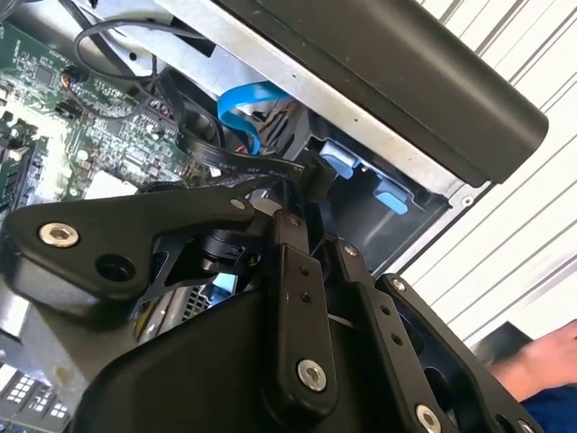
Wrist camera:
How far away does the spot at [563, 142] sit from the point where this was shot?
0.310 meters
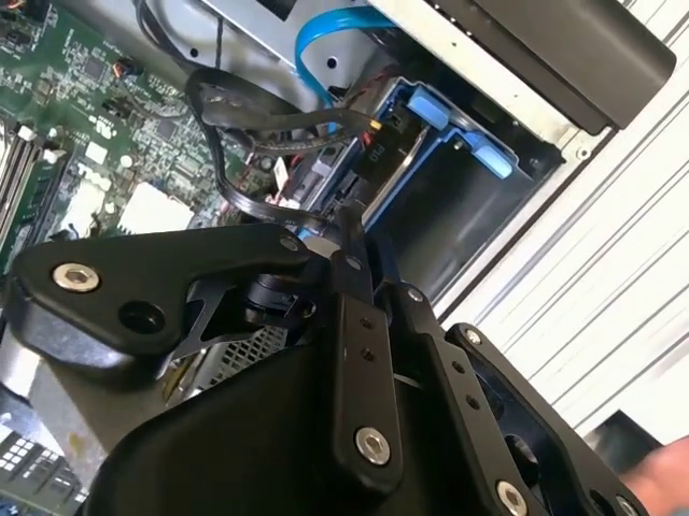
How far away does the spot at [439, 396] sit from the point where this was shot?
0.085 meters
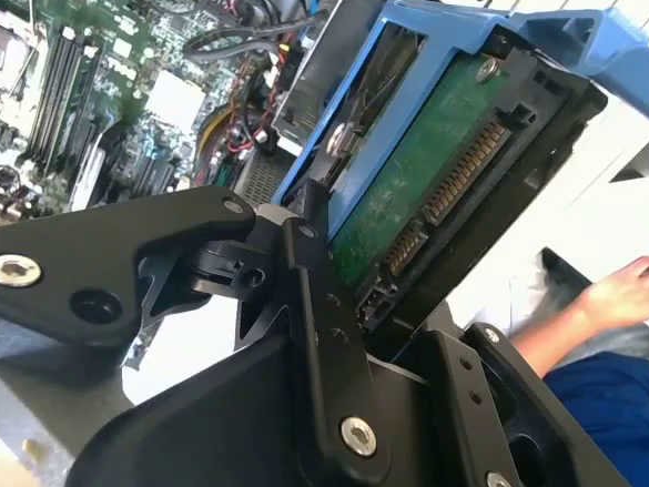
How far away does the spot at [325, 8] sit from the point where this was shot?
0.288 meters
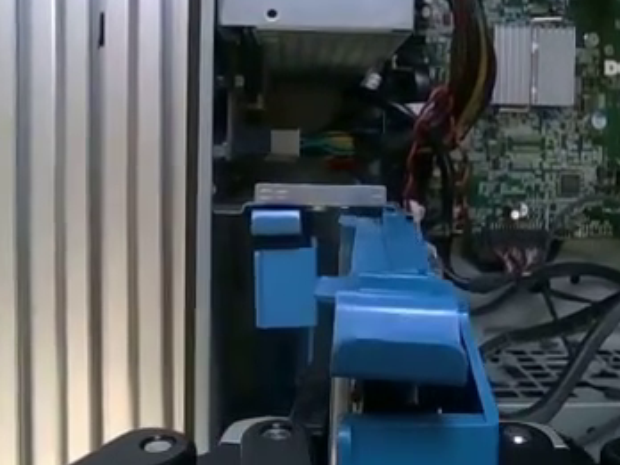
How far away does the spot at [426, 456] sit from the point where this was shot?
0.100 meters
